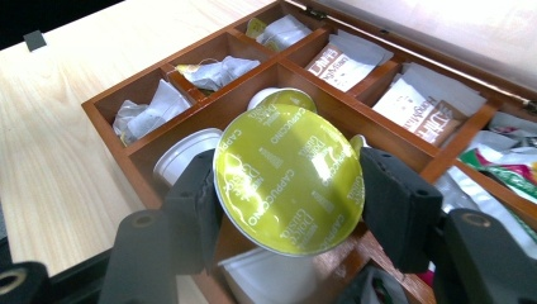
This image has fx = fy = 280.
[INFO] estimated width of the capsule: 4.7 cm
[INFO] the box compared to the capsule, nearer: the capsule
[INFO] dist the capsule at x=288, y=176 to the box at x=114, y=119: 17.5 cm
